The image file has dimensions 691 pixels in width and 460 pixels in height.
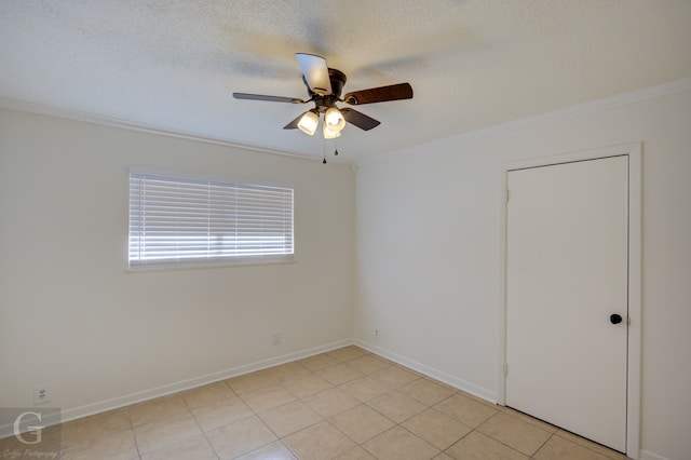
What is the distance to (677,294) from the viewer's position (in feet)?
6.57

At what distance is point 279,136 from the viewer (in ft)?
10.4

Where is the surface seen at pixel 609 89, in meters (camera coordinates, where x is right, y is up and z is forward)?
(1.76, 0.94, 2.10)

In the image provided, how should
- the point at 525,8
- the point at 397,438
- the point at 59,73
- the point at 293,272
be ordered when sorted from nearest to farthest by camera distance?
the point at 525,8 < the point at 59,73 < the point at 397,438 < the point at 293,272

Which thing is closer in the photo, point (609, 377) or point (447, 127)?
point (609, 377)

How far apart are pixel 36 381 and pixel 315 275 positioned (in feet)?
8.67

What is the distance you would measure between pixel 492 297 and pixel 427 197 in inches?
48.3

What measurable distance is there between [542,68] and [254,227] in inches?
116

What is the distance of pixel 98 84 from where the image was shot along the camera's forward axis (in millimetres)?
2096

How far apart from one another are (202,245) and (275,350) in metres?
1.49

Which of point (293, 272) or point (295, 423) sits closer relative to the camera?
point (295, 423)

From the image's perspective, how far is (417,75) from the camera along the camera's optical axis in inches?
76.4

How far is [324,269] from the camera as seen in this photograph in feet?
13.6

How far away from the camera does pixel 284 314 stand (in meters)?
3.78

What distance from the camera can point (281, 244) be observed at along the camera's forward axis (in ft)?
12.4

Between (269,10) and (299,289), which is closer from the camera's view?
(269,10)

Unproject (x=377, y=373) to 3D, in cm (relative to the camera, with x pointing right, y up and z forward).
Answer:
(35, -158, 349)

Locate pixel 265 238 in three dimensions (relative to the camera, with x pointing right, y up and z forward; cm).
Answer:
(-93, -9, 365)

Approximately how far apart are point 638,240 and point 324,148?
2.84 m

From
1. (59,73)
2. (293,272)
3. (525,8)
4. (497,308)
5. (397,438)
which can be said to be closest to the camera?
(525,8)

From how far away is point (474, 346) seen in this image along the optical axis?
3025 millimetres

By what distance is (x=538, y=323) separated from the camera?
262cm

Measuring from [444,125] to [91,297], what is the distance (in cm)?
340
